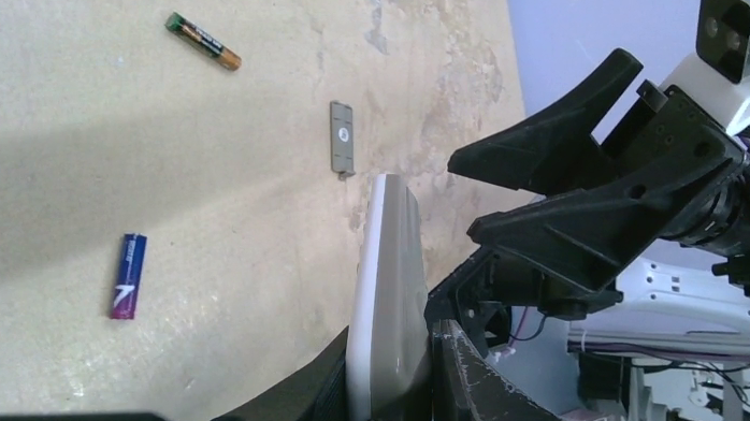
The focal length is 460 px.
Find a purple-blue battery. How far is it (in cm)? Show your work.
Location: (135, 241)
Opposite edges: (121, 320), (136, 234)
Size in pixels = √((136 - 121)² + (320 - 234)²) = 87 px
Physical size ≈ 4.3 cm
Depth = focal length × physical size / size in pixels = 460 × 4.3 / 87 = 22.7 cm
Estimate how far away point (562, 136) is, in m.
0.28
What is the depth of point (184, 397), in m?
0.26
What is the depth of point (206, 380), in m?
0.27
